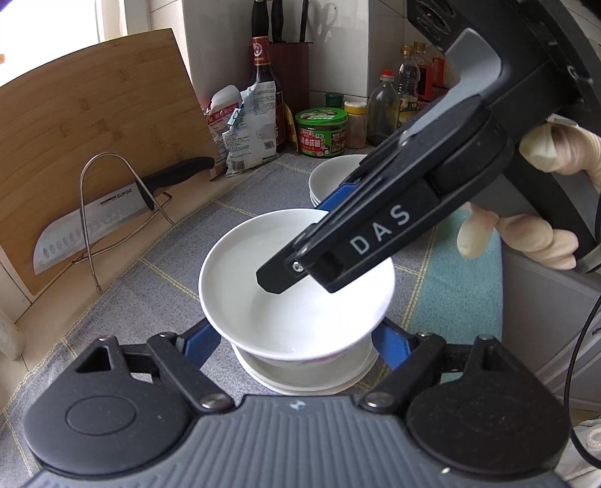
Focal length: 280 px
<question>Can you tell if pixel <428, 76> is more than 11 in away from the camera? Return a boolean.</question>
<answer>True</answer>
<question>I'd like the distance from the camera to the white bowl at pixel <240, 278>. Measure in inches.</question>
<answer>7.1 in.</answer>
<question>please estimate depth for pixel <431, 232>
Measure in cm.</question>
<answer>Looks like 35.2 cm.</answer>
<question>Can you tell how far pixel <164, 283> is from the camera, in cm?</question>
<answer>I'd say 30.3 cm.</answer>
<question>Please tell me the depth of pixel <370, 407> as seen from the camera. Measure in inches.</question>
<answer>Its depth is about 2.2 in.</answer>
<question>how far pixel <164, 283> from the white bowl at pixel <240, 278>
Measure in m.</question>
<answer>Around 0.172 m.</answer>
